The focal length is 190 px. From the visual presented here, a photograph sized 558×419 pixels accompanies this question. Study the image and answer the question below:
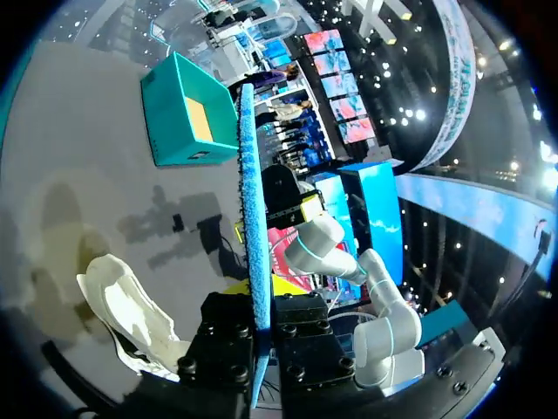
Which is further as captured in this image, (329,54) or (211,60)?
(329,54)

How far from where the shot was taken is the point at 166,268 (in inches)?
13.76

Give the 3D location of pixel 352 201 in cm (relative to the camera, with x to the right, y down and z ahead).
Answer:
(125.4, -12.4, 273.3)

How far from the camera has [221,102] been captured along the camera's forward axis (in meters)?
0.66

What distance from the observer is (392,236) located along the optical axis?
7.037ft

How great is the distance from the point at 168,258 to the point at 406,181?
20.042ft

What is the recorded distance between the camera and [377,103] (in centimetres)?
487.9

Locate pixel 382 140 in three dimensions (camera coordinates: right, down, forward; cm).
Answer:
(376.0, -237.7, 524.9)

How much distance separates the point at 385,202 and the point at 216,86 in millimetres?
2276

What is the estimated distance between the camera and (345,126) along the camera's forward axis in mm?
5596

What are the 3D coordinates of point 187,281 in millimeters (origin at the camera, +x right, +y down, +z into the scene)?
(-213, 180, 400)

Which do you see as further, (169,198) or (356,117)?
(356,117)

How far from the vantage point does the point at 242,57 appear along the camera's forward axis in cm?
345.2

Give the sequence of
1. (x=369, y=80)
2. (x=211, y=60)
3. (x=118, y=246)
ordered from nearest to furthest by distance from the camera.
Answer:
(x=118, y=246), (x=211, y=60), (x=369, y=80)

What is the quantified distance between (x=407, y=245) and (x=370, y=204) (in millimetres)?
4708

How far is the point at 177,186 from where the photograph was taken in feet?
1.50

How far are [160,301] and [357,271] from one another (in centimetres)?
62.3

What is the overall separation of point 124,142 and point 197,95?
1.366 feet

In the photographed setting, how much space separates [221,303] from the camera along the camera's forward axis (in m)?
0.08

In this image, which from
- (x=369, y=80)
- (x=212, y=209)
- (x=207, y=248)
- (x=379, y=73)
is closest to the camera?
(x=207, y=248)

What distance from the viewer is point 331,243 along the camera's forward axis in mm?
458

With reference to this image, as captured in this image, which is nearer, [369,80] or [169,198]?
[169,198]

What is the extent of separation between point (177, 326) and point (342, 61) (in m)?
7.63
